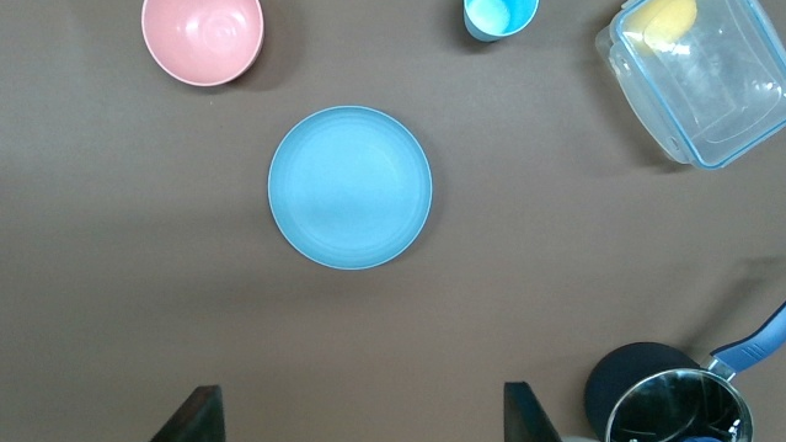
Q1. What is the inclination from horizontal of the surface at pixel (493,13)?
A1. 9°

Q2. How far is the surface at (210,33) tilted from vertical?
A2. 80°

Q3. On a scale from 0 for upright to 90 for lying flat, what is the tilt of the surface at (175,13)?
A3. 39°

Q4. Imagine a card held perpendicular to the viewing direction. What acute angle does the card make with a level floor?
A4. 10°

